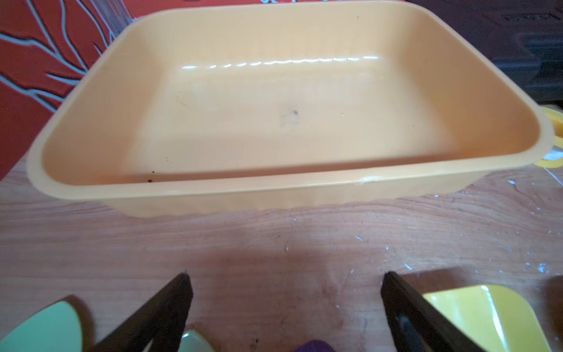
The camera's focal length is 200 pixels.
Query: Give the 3D distance separating pixel 209,167 and pixel 266,61. [inches] Number only.
Result: 6.8
Query: Give the 3D distance separating pixel 406,272 and the tub located at 274,128. [inches] Number only.
Result: 6.8
Query: Give the 3D distance separating pixel 202,169 and pixel 325,115. [inches] Number only.
Result: 5.8
Query: Give the 3D distance separating pixel 283,217 and pixel 143,52. [inches] Number only.
Result: 9.7
Query: What's the camera depth reading for the tub located at 274,128, in inches? Number only.
Result: 8.8
